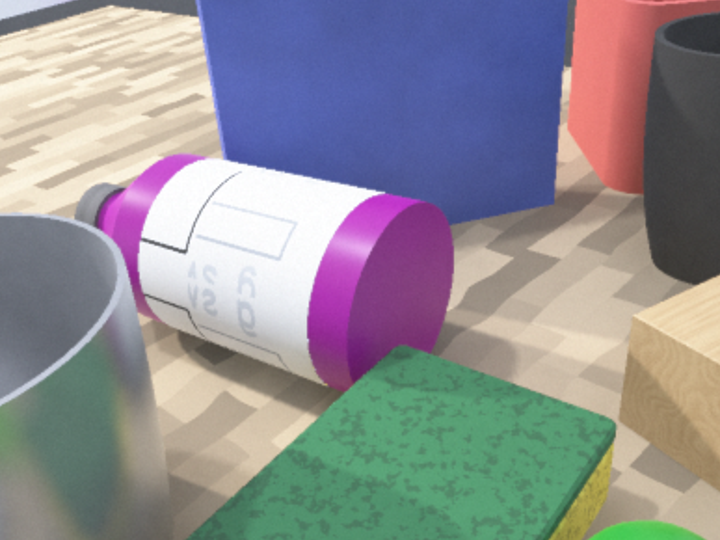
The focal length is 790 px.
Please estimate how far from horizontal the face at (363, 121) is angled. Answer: 90 deg
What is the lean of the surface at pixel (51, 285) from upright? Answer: 2 deg
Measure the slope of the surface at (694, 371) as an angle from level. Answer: 90 deg
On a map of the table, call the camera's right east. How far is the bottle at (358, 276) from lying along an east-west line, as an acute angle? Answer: 33 deg
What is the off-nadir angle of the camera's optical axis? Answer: 60 deg
